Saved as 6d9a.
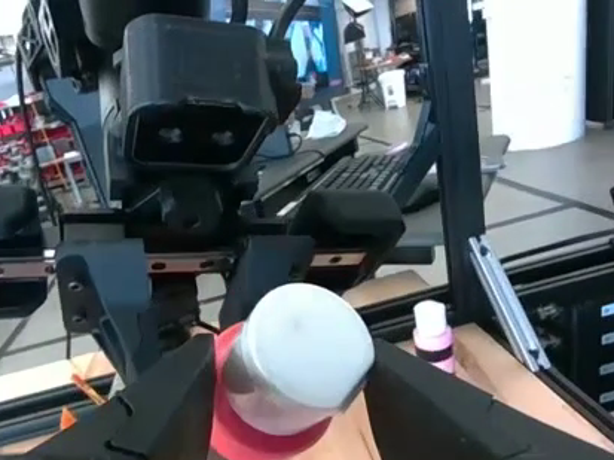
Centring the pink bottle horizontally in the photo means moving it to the left.
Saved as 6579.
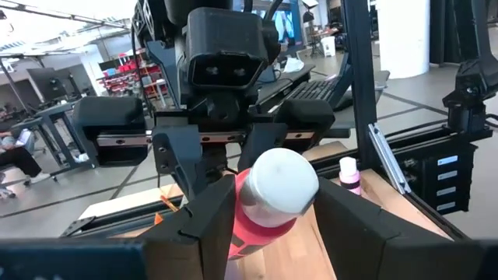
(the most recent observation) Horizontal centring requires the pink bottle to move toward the left.
